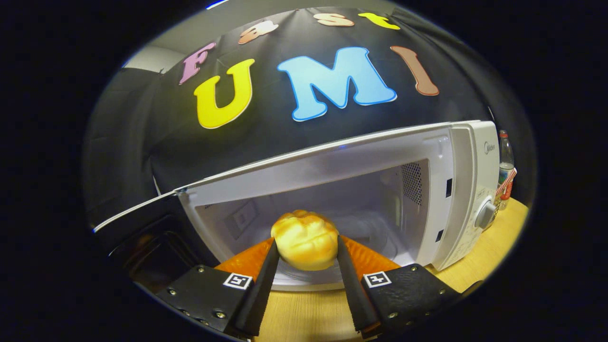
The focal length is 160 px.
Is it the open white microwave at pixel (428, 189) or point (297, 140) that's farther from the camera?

Point (297, 140), by depth.

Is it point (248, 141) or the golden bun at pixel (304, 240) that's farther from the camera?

Point (248, 141), by depth.

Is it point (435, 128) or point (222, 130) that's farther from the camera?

Point (222, 130), by depth.

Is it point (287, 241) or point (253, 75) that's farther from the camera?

Point (253, 75), by depth.

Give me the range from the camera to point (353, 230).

That's 0.296 m.

